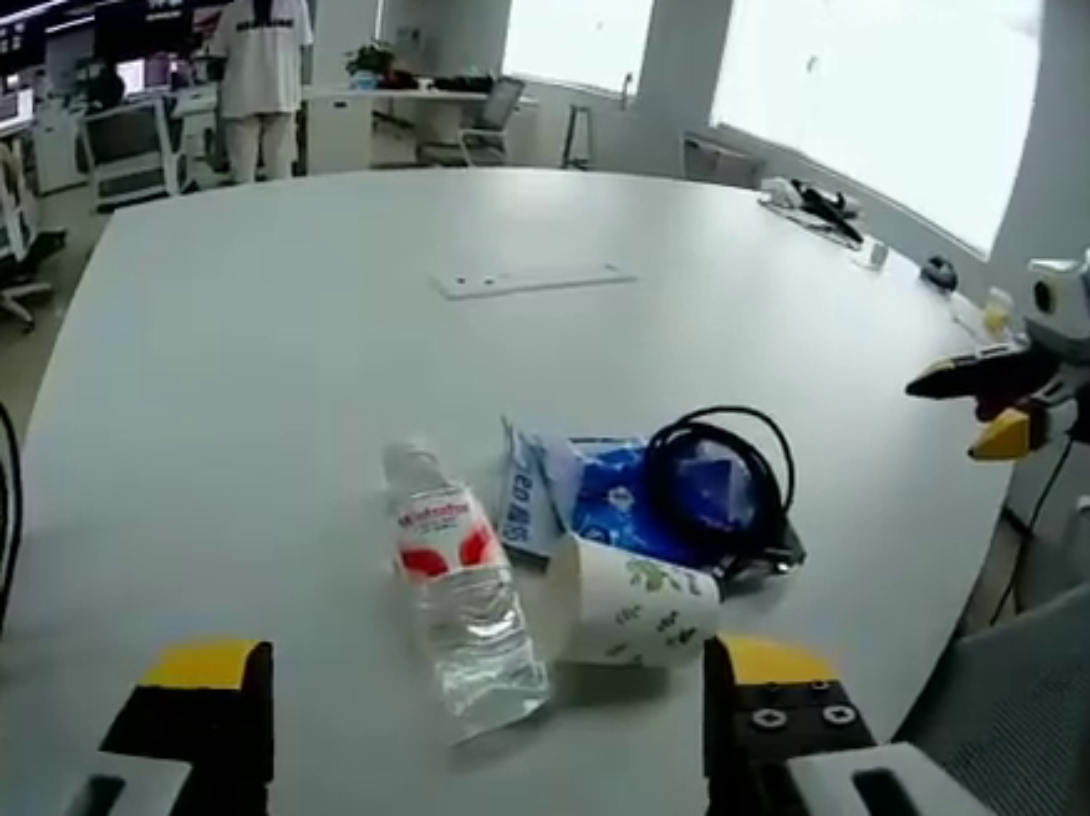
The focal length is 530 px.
Operator: What's the bottle seen at [456, 603]'s width in m?
Robot: 0.051 m.
Operator: Which is nearer to the camera, would you say: the bottle seen at [456, 603] or the desk seen at [302, 334]?
Robot: The bottle.
